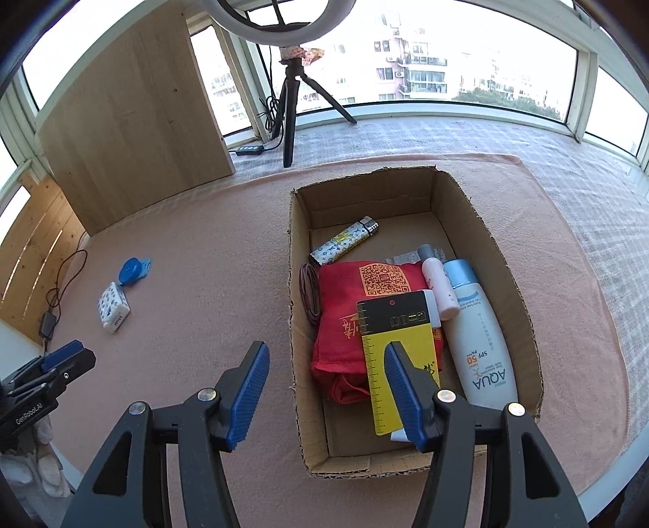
Input: Compute the depth of point column 327, row 391 in camera coordinates.
Output: Roughly 17.4cm.
Input: Measure point column 148, row 249 to point column 169, row 431, straight line.
Output: Estimated: 42.0cm.
Input: Find the distance between point column 144, row 306 and the camera.
Output: I'd estimate 29.7cm.
Input: Under 2.6cm from the camera, point column 169, row 431? Answer yes or no.
Output: No.
